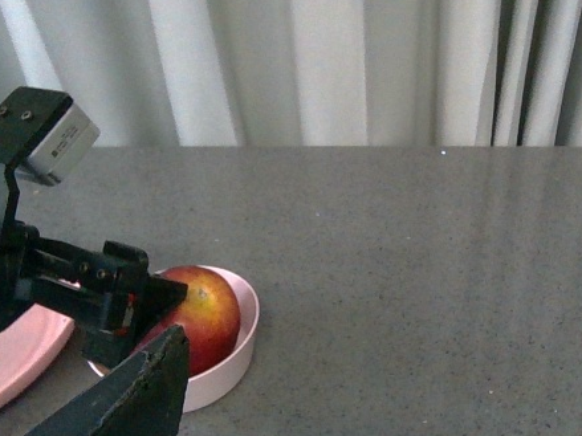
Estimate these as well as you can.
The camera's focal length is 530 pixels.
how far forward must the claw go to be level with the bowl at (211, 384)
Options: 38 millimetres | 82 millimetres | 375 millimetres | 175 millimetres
175 millimetres
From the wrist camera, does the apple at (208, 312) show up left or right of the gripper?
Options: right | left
left
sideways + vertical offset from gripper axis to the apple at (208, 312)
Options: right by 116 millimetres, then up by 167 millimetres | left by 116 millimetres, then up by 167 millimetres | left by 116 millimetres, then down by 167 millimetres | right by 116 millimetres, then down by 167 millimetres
left by 116 millimetres, then down by 167 millimetres
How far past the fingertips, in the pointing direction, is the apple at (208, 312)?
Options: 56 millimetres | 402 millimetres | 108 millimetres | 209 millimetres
209 millimetres
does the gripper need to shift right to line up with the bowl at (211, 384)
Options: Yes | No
No
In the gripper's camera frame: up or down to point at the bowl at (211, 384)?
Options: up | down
down
